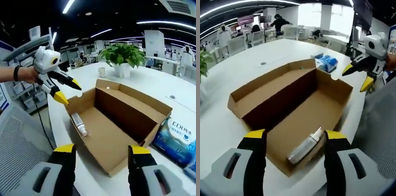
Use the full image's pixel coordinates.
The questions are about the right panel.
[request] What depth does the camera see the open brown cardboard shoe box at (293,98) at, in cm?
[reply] 27.9 cm
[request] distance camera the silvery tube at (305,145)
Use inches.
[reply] 7.3 in
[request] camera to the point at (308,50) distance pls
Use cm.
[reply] 69.9 cm
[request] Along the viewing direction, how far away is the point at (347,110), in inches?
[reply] 11.4 in
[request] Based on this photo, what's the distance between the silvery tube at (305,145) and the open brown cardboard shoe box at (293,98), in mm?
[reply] 152 mm
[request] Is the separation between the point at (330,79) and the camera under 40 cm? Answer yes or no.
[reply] yes
